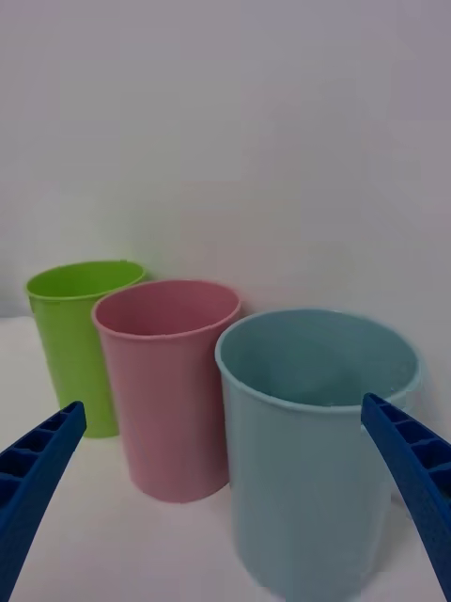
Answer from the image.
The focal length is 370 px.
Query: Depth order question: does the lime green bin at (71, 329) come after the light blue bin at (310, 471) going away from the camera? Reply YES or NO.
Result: YES
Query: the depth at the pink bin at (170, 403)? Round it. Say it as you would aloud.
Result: Fifteen inches
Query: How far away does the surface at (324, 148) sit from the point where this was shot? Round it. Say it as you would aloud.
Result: Thirteen inches
